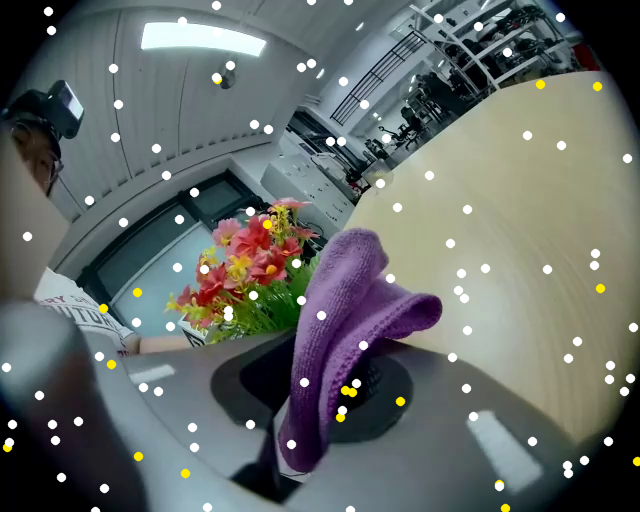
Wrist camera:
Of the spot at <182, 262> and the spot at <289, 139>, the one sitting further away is the spot at <289, 139>.
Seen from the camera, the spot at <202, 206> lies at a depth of 6.6 feet.
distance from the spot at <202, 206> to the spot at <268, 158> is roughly 5.1 feet
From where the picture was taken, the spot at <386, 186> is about 2.0 feet away.
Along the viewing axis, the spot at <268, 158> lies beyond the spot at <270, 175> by 1.9 feet.
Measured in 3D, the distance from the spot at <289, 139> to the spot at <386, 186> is 13.1 feet.
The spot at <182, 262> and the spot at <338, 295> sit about 7.6 feet from each other.
